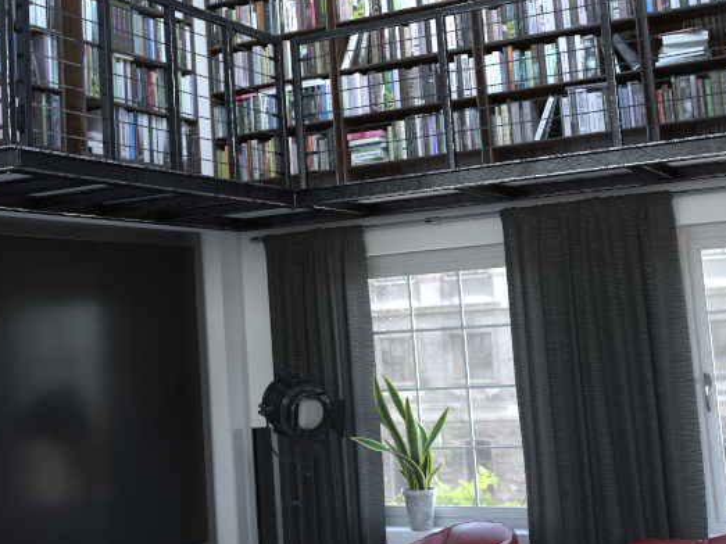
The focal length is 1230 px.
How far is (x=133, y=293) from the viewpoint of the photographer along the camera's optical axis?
6944 mm

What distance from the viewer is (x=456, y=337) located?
732 centimetres

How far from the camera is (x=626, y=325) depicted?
665cm

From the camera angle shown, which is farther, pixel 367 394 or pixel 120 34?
pixel 367 394

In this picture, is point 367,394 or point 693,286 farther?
point 367,394

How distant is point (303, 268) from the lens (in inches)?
295

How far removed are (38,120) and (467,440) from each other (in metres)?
3.14

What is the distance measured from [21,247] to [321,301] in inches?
79.0

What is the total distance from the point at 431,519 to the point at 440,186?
2.08 metres

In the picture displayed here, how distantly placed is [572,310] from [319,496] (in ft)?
6.28

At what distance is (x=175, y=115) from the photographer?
5607 mm

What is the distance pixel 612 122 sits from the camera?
19.1 ft

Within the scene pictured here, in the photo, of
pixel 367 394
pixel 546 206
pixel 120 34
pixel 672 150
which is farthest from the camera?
pixel 367 394

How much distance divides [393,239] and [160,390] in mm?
1628

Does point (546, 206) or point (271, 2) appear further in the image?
point (271, 2)

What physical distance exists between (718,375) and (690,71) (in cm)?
160

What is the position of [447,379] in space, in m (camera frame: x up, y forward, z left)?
(-0.62, 7.34, -0.49)

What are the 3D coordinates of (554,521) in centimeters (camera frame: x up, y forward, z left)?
(-132, 679, -101)

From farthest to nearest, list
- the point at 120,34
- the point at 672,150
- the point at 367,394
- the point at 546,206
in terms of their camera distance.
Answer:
the point at 367,394 → the point at 546,206 → the point at 120,34 → the point at 672,150

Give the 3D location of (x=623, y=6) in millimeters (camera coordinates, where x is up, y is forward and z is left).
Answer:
(1400, 6496, -1370)

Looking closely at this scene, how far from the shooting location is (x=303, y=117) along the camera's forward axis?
6.58m

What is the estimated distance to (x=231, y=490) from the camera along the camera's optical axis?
7.51 m

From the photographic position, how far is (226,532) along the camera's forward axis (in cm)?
752
